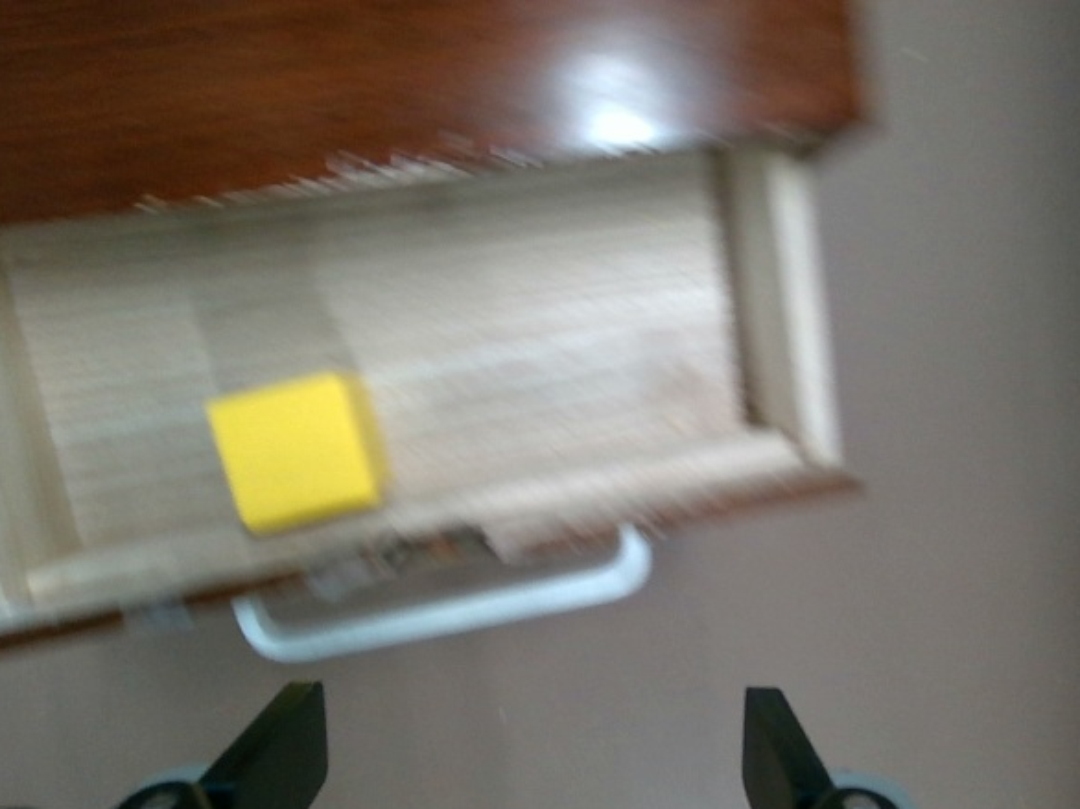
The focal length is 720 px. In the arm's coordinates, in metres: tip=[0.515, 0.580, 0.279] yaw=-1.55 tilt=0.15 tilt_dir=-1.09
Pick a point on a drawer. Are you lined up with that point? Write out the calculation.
Drawer: pixel (511, 351)
Going straight down, the gripper lands at: (515, 571)
Gap right in the image ≈ 0.001 m
Gap up in the image ≈ 0.095 m
Image right, in the arm's axes = (cos(yaw), sin(yaw)) = (cos(-1.55), sin(-1.55)) = (0.021, -1.000)
Image up, in the arm's axes = (-sin(yaw), cos(yaw)) = (1.000, 0.021)
Move = gap right × image right + gap up × image up = 0.001 × (0.021, -1.000) + 0.095 × (1.000, 0.021) = (0.095, 0.001) m
Target = tip + move = (0.515, 0.580) + (0.095, 0.001) = (0.610, 0.581) m
Distance to move = √(0.095² + 0.001²) = 0.095 m
Lined up (within 0.02 m)? 0.095 ≥ 0.02, so no
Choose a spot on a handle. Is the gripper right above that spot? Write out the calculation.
Handle: pixel (459, 610)
Going straight down, the gripper lands at: (515, 571)
Gap right in the image ≈ -0.023 m
Gap up in the image ≈ -0.015 m
Image right, in the arm's axes = (cos(yaw), sin(yaw)) = (cos(-1.55), sin(-1.55)) = (0.021, -1.000)
Image up, in the arm's axes = (-sin(yaw), cos(yaw)) = (1.000, 0.021)
Move = gap right × image right + gap up × image up = -0.023 × (0.021, -1.000) + (-0.015) × (1.000, 0.021) = (-0.015, 0.023) m
Target = tip + move = (0.515, 0.580) + (-0.015, 0.023) = (0.500, 0.603) m
Distance to move = √((-0.015)² + 0.023²) = 0.027 m
Lined up (within 0.02 m)? 0.027 ≥ 0.02, so no
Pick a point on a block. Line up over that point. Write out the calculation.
Block: pixel (295, 452)
Going straight down, the gripper lands at: (515, 571)
Gap right in the image ≈ -0.082 m
Gap up in the image ≈ 0.053 m
Image right, in the arm's axes = (cos(yaw), sin(yaw)) = (cos(-1.55), sin(-1.55)) = (0.021, -1.000)
Image up, in the arm's axes = (-sin(yaw), cos(yaw)) = (1.000, 0.021)
Move = gap right × image right + gap up × image up = -0.082 × (0.021, -1.000) + 0.053 × (1.000, 0.021) = (0.051, 0.083) m
Target = tip + move = (0.515, 0.580) + (0.051, 0.083) = (0.566, 0.663) m
Distance to move = √(0.051² + 0.083²) = 0.097 m
Lined up already (within 0.02 m)? 0.097 ≥ 0.02, so no
